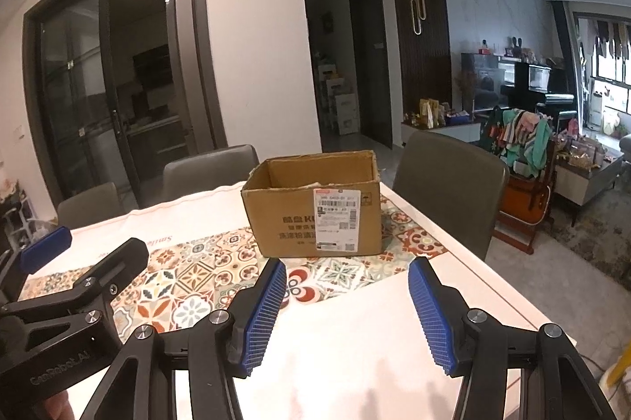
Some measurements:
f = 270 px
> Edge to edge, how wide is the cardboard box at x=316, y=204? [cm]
22.4 centimeters.
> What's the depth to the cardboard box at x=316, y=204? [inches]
17.0 inches.
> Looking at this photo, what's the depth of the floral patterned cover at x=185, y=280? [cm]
44.5 centimeters.
